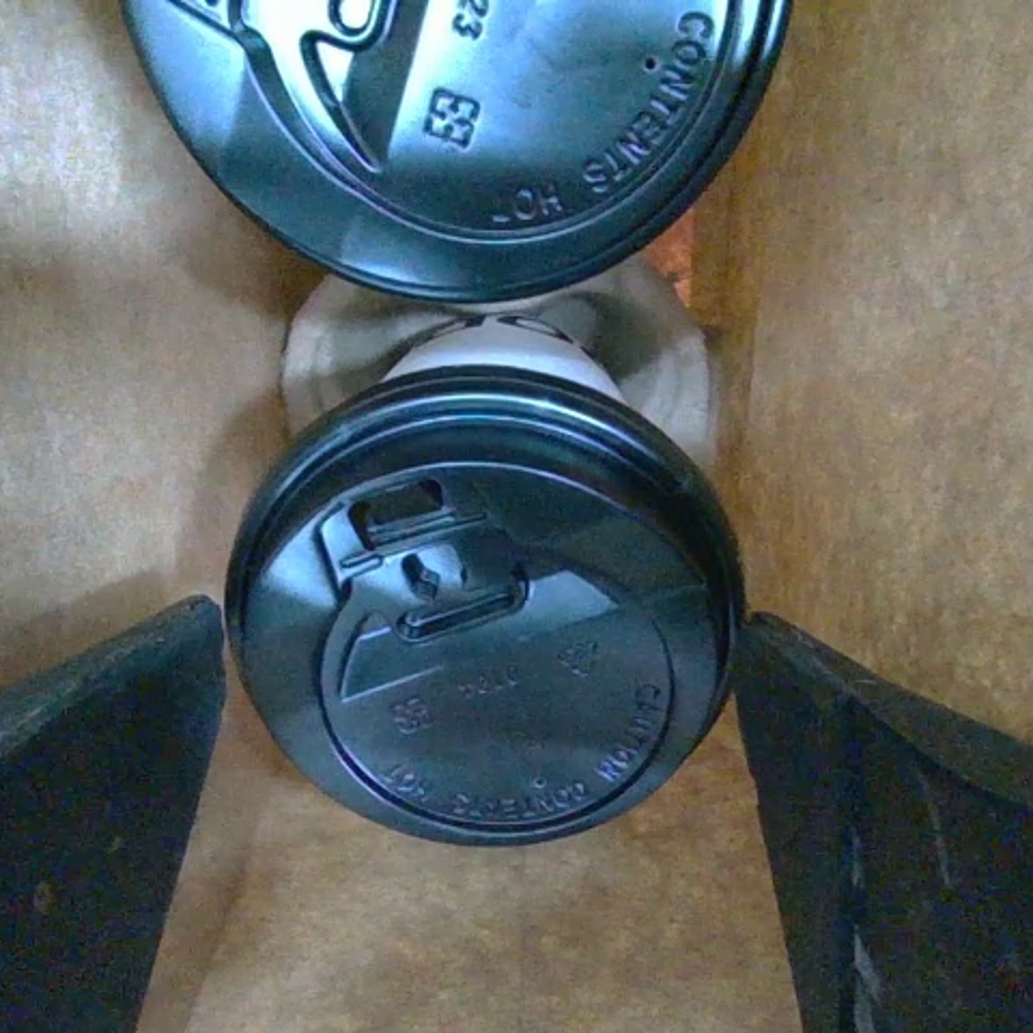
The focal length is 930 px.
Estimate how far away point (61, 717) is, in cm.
9.7
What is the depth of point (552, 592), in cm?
13.9
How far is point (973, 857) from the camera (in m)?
0.07
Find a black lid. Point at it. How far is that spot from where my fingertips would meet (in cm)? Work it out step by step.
Where the fingertips would meet: at (476, 623), depth ≈ 14.9 cm
Black lid: at (487, 586), depth ≈ 13.9 cm
Forward = object depth - fingertip depth = 13.9 - 14.9 = -1.0 cm
Right of the fingertips ≈ 0.2 cm
Down from the fingertips ≈ -0.7 cm
Distance = √(forward² + right² + down²) = √((-1.0)² + 0.2² + (-0.7)²) = 1.2 cm
